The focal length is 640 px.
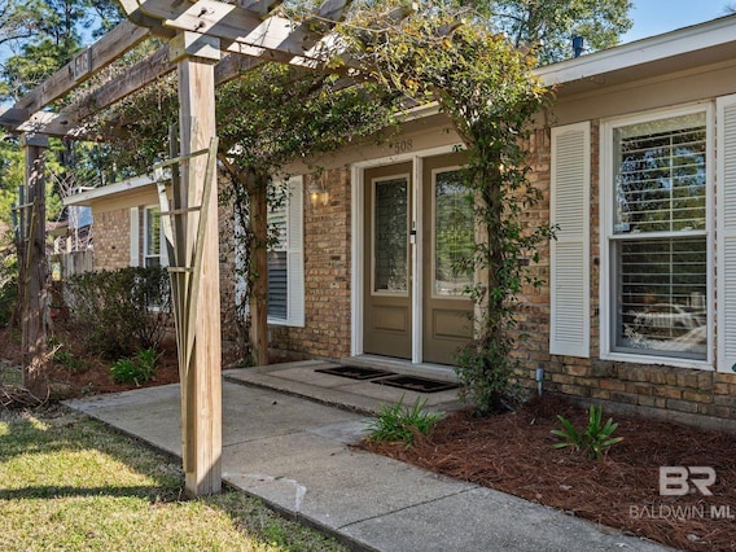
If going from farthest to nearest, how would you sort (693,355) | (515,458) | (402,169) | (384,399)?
1. (402,169)
2. (384,399)
3. (693,355)
4. (515,458)

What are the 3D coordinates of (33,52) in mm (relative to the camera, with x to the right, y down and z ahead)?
(-10452, -6976, 20139)

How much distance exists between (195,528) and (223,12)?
2740 millimetres

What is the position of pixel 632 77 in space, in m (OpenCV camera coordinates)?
(1.92, -1.44, 4.63)

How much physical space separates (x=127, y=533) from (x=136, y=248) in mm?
9254

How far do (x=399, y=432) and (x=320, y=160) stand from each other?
4.22 m

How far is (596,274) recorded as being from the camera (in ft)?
16.4

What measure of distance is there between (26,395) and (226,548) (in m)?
3.76

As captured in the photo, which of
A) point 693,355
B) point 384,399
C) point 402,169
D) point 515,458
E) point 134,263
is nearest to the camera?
point 515,458

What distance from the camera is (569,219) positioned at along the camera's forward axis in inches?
202

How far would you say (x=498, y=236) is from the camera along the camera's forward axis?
182 inches

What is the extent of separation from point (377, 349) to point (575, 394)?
8.88ft

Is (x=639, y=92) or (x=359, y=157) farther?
(x=359, y=157)

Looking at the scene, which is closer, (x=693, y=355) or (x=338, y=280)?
(x=693, y=355)

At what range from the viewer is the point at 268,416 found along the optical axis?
16.9ft

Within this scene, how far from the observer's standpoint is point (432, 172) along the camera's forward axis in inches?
264

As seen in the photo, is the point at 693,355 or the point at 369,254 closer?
the point at 693,355

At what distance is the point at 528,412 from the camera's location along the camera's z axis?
4820 millimetres

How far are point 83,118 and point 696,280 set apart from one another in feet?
17.4

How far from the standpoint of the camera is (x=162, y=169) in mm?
3661

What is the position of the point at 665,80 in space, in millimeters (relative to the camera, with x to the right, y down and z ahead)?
(2130, -1397, 4576)

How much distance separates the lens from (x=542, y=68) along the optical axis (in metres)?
4.89

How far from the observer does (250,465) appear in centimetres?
389
